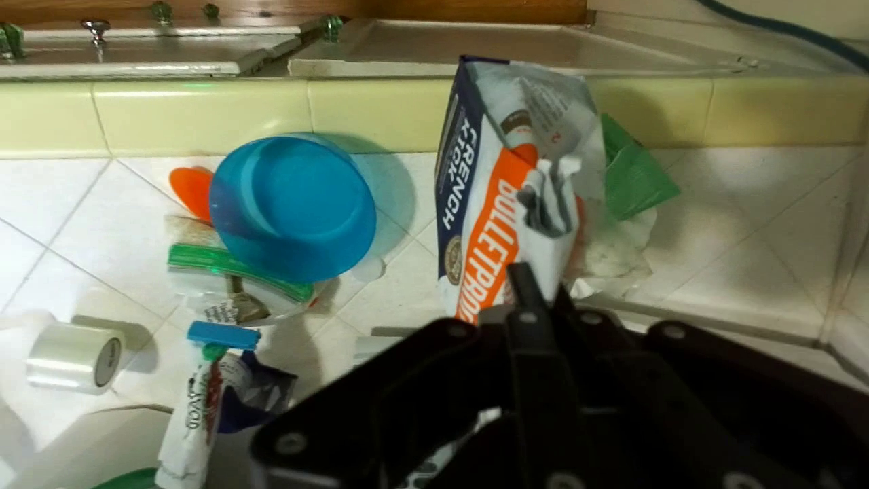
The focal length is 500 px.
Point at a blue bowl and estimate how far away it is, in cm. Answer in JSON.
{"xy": [294, 214], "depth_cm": 41.4}
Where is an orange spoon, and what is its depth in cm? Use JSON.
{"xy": [188, 178], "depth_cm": 38.6}
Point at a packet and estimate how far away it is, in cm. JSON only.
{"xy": [520, 168], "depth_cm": 15.9}
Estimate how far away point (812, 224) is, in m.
0.445
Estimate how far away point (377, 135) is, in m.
0.385
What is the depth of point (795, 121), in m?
0.398
